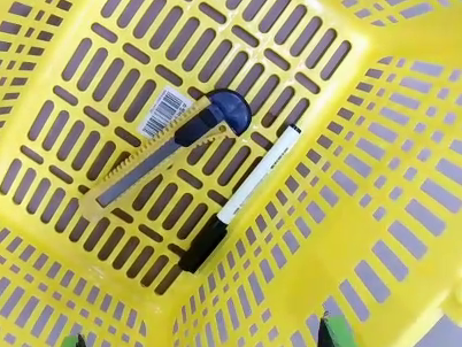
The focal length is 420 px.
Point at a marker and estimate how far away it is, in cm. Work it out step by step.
Position in the image: (214, 232)
Edge pixels: (183, 270), (296, 126)
Span in pixels = sqrt((296 - 183)^2 + (270 - 126)^2) = 183 px
Physical span ≈ 13.8 cm
Distance = focal length * physical span / span in pixels = 420 * 13.8 / 183 = 31.7 cm
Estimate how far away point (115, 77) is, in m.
0.285
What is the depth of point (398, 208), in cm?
17.5
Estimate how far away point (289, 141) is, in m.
0.285
